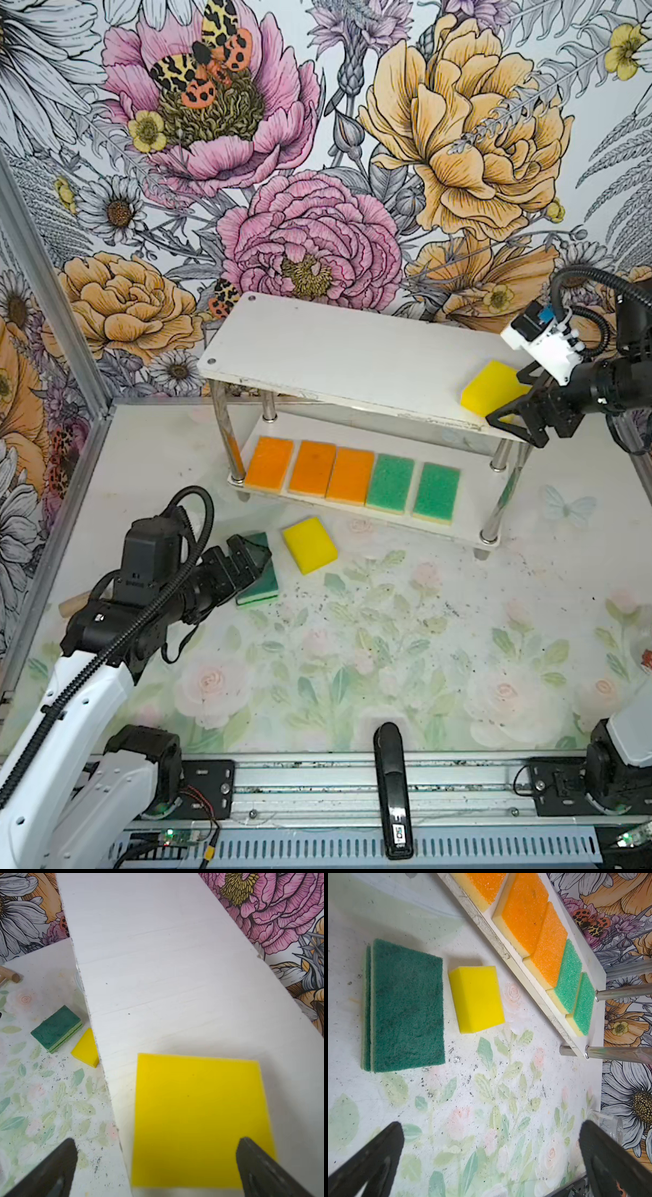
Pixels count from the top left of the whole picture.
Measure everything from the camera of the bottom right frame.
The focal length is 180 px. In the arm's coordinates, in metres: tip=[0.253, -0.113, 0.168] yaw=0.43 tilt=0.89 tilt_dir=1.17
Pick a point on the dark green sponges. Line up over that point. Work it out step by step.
Dark green sponges: pixel (408, 1004)
Going straight down, the gripper lands at: (397, 1086)
Gap right in the image ≈ -0.005 m, ignoring height (the point only appears right of the landing spot because of the viewpoint)
Gap up in the image ≈ 0.082 m
Image right, in the arm's axes = (cos(yaw), sin(yaw)) = (cos(0.43), sin(0.43)) = (0.909, 0.417)
Image up, in the arm's axes = (-sin(yaw), cos(yaw)) = (-0.417, 0.909)
Move = gap right × image right + gap up × image up = -0.005 × (0.909, 0.417) + 0.082 × (-0.417, 0.909) = (-0.039, 0.072) m
Goal = tip + move = (0.253, -0.113) + (-0.039, 0.072) = (0.214, -0.041) m
Distance to move = √((-0.039)² + 0.072²) = 0.082 m
Lined up before the move (within 0.02 m)? 0.082 ≥ 0.02, so no
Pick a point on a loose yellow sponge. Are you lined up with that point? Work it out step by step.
Loose yellow sponge: pixel (477, 999)
Going straight down, the gripper lands at: (397, 1086)
Gap right in the image ≈ 0.090 m
Gap up in the image ≈ 0.104 m
Image right, in the arm's axes = (cos(yaw), sin(yaw)) = (cos(0.43), sin(0.43)) = (0.909, 0.417)
Image up, in the arm's axes = (-sin(yaw), cos(yaw)) = (-0.417, 0.909)
Move = gap right × image right + gap up × image up = 0.090 × (0.909, 0.417) + 0.104 × (-0.417, 0.909) = (0.038, 0.132) m
Goal = tip + move = (0.253, -0.113) + (0.038, 0.132) = (0.291, 0.019) m
Distance to move = √(0.038² + 0.132²) = 0.137 m
Lined up (within 0.02 m)? 0.137 ≥ 0.02, so no
